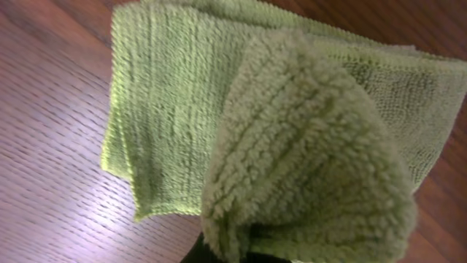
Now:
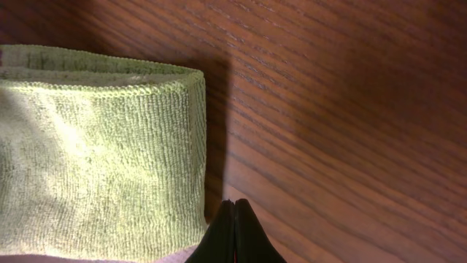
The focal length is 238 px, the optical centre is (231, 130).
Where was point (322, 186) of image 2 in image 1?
[462, 174]
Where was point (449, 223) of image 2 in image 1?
out of view
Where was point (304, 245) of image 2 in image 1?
[431, 228]
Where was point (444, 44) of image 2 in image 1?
out of view
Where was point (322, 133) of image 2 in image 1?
out of view
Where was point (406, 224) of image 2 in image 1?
out of view
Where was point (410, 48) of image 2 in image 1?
out of view
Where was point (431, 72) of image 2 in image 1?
out of view
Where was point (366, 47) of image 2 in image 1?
out of view
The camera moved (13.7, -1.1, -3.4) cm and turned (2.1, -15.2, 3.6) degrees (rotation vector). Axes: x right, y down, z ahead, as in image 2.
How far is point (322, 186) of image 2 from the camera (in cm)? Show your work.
In image 1: (462, 174)
Lens distortion: small
Without the rotation = (462, 174) rotated by (-2.1, 15.2, -3.6) degrees = (640, 180)
Parallax in x = 640 - 322 = 318 px
Pixels from centre = 640 - 231 = 409 px
Depth = (focal length * move right - pixels from centre * move ahead) / parallax = (238 * 13.7 - 409 * (-3.4)) / 318 = (3260.6 - (-1390.6)) / 318 = 4651.2 / 318 = 14.6 cm
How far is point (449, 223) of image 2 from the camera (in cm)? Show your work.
In image 1: out of view, so can't triangulate
Depth ~ 13.9 cm
